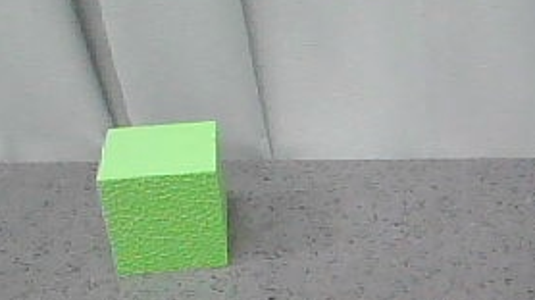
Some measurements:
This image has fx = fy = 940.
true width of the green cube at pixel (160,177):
63 mm
